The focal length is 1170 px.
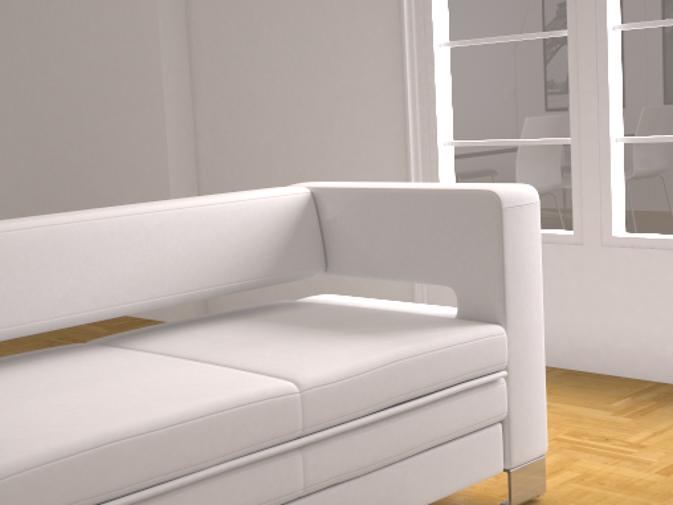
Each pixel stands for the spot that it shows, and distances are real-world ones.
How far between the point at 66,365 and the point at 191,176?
3430mm

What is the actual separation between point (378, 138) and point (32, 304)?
2.71 meters

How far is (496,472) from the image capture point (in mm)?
3036

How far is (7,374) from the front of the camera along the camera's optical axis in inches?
103

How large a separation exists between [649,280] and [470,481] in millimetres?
1711

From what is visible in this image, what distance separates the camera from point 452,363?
2.85 m

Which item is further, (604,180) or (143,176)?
(143,176)

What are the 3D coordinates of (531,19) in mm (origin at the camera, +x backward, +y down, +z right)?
(-4641, -908, 757)

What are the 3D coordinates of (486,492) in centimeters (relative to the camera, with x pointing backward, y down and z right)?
(-329, 66, 41)

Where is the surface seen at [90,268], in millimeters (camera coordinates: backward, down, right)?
(-2830, 39, -599)

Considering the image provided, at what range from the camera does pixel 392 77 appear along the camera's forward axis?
5087mm

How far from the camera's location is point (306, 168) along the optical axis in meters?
5.52

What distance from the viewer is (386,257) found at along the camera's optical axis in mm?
3267

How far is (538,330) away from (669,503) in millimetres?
564

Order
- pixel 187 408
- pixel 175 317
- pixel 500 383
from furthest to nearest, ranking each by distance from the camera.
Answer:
pixel 175 317 > pixel 500 383 > pixel 187 408

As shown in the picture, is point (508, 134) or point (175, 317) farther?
point (175, 317)

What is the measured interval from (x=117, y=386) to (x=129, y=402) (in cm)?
14

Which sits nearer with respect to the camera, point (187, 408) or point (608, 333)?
point (187, 408)

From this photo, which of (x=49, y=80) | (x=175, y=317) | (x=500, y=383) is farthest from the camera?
(x=49, y=80)

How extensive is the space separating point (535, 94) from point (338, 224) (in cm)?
160

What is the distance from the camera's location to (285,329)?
299 cm

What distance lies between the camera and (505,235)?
301cm

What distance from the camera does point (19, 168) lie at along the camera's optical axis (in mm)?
6903
